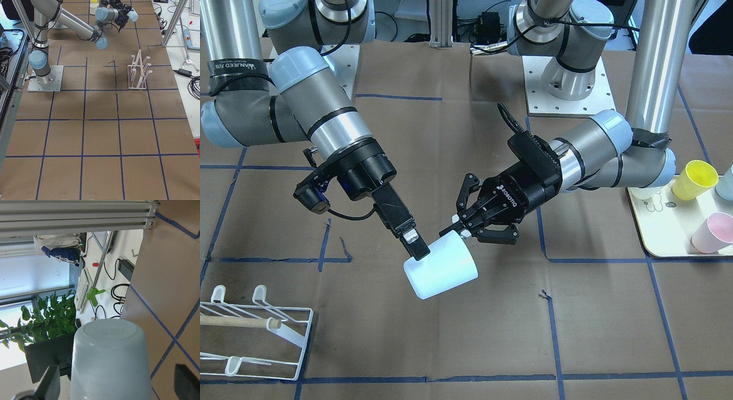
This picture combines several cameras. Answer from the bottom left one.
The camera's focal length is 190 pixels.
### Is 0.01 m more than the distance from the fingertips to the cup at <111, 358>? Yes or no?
No.

